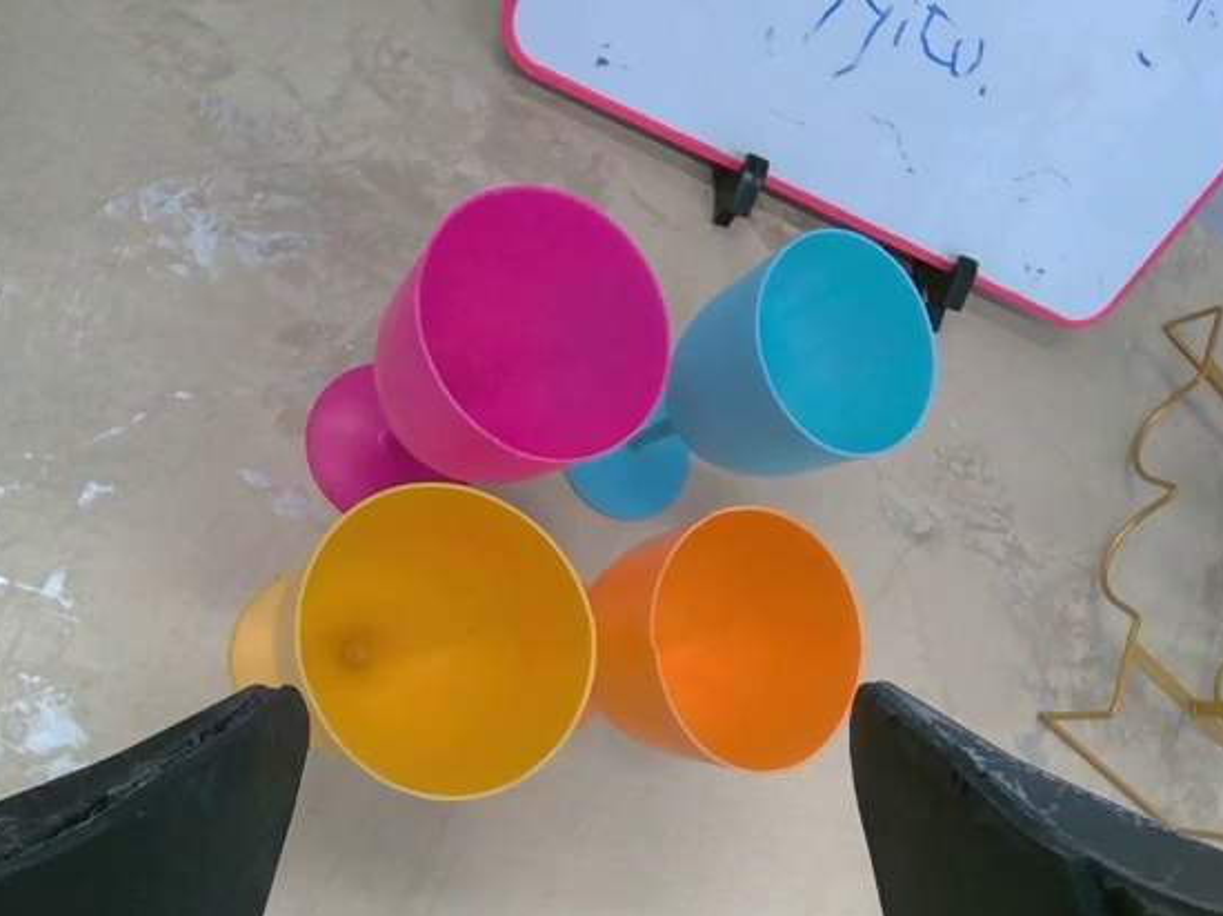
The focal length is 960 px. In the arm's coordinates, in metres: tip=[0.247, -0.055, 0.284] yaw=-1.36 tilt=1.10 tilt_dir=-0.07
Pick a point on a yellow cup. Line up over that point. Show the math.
Yellow cup: at (430, 632)
Where the gripper would land: (274, 723)
Offset right in the image ≈ 0.038 m
Offset up in the image ≈ 0.032 m
Image right, in the arm's axes = (cos(yaw), sin(yaw)) = (cos(-1.36), sin(-1.36)) = (0.209, -0.978)
Image up, in the arm's axes = (-sin(yaw), cos(yaw)) = (0.978, 0.209)
Move = offset right × image right + offset up × image up = 0.038 × (0.209, -0.978) + 0.032 × (0.978, 0.209) = (0.039, -0.030) m
Target = tip + move = (0.247, -0.055) + (0.039, -0.030) = (0.286, -0.085) m
Distance to move = √(0.039² + (-0.030)²) = 0.049 m
Lined up before the move (within 0.02 m)? 0.049 ≥ 0.02, so no
